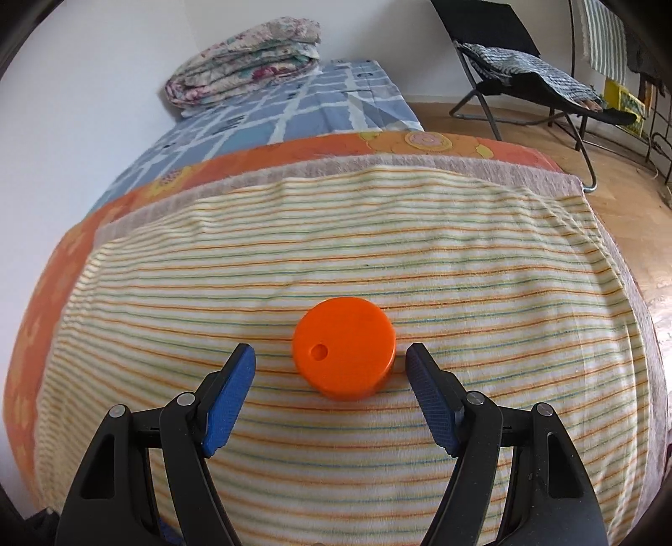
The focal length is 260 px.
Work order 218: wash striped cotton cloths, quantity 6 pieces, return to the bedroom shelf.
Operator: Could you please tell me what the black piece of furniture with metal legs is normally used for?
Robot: Sitting on
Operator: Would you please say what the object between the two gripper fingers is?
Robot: It is a round orange object that looks like a plastic cap, with a small round dent in it.
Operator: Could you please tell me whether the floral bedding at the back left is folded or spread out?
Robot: Folded up
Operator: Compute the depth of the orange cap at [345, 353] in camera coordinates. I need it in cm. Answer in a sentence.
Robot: The depth of the orange cap at [345, 353] is 10.5 centimeters.
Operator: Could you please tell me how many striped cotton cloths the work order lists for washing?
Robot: The work order lists 6 pieces.
